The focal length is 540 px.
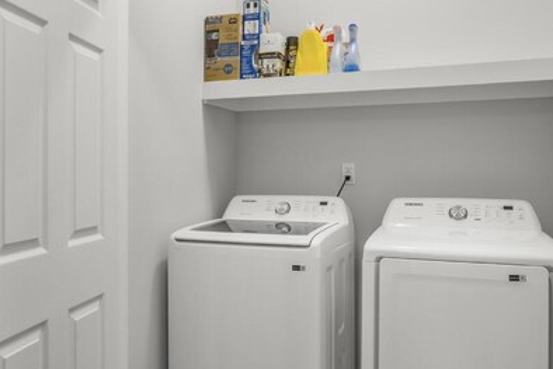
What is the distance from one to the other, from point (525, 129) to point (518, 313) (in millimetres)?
971

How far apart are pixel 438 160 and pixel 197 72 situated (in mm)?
1184

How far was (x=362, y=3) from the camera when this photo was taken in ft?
8.60

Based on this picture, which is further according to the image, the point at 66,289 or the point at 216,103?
the point at 216,103

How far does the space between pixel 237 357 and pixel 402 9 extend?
5.73ft

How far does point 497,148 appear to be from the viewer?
2442 mm

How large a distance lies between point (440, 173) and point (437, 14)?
74 cm

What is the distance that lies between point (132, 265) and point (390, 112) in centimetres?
141

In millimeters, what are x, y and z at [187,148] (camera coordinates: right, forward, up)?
(-389, 2312, 159)

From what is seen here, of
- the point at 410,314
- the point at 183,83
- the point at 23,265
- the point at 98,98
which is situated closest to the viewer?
the point at 23,265

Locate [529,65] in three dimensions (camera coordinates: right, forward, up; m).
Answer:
(0.93, 2.02, 0.44)

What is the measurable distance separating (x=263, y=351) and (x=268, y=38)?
4.49 ft

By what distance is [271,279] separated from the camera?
77.2 inches

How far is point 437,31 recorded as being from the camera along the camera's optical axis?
2.53 metres

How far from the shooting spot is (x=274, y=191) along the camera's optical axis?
2781 mm

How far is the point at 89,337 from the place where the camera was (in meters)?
1.47

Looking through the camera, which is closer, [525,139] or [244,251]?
[244,251]

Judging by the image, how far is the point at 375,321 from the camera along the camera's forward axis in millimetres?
1892

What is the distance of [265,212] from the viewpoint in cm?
254

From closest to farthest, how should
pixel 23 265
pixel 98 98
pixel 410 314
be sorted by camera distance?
pixel 23 265 < pixel 98 98 < pixel 410 314

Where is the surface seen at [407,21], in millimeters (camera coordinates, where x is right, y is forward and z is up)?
(617, 2564, 770)

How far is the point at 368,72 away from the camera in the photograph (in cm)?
219

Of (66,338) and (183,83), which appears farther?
(183,83)
